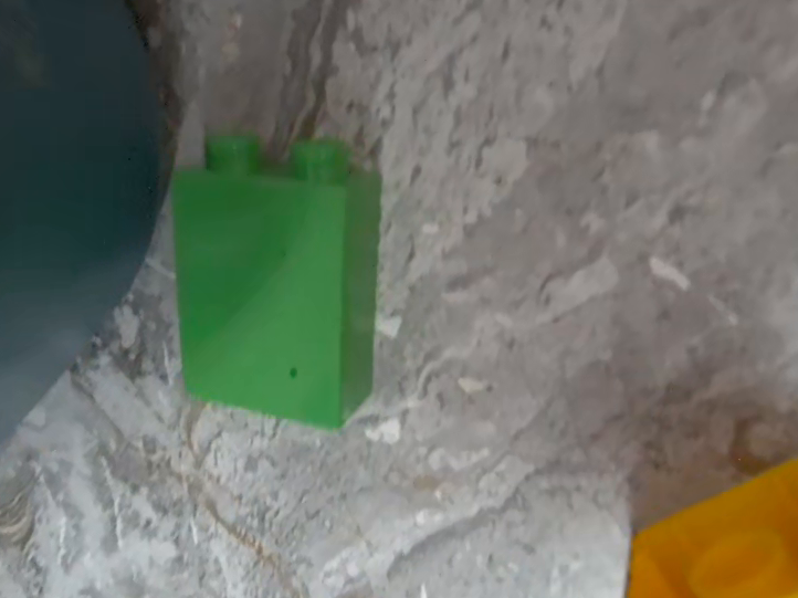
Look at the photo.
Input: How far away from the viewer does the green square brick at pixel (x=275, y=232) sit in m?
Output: About 0.118 metres.
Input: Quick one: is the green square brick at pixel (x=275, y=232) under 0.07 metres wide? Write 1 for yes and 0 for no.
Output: 1
